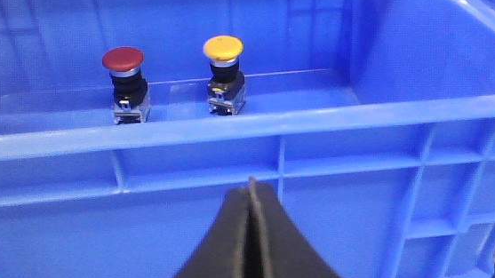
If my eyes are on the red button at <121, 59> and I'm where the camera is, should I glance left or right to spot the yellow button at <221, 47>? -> right
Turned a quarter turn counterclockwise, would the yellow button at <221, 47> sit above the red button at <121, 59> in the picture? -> yes
